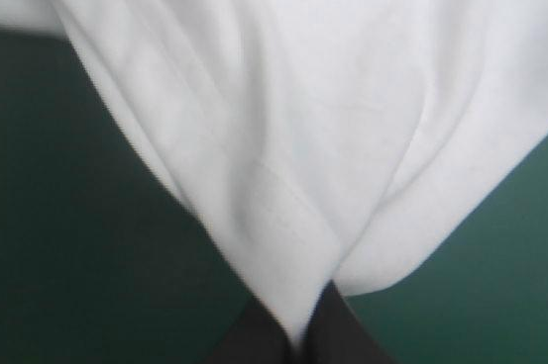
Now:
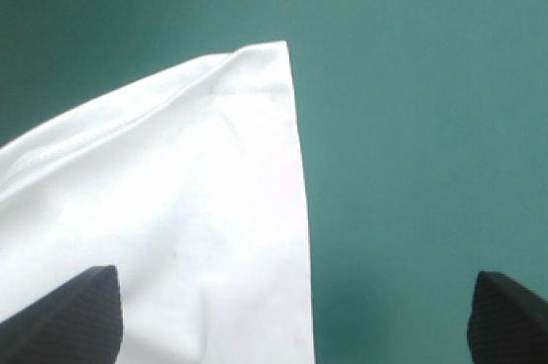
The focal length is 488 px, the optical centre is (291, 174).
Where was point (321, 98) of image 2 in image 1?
out of view
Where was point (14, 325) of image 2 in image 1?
on the gripper
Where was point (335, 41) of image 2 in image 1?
out of view
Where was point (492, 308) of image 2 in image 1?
on the gripper
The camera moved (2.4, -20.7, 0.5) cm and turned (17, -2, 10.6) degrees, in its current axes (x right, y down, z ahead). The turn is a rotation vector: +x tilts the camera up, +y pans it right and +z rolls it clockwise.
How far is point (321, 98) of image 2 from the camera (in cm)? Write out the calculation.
Same point in image 1: out of view, so can't triangulate
Estimated depth ≈ 23.0 cm
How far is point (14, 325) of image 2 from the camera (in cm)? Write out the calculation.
Same point in image 1: it moves with the camera, so can't triangulate
Estimated depth ≈ 8.9 cm
